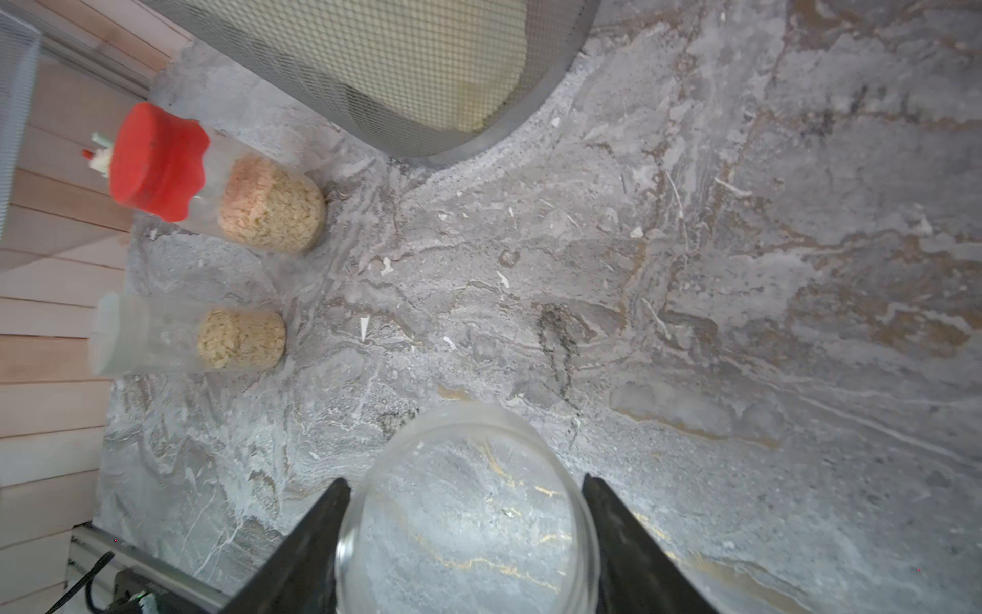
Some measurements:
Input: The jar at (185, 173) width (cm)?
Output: 7.0 cm
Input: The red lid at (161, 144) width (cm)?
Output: 6.6 cm
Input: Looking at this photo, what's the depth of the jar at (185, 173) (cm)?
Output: 22.5 cm
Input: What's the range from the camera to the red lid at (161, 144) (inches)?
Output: 8.5 in
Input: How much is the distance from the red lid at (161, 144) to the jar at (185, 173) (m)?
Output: 0.019 m
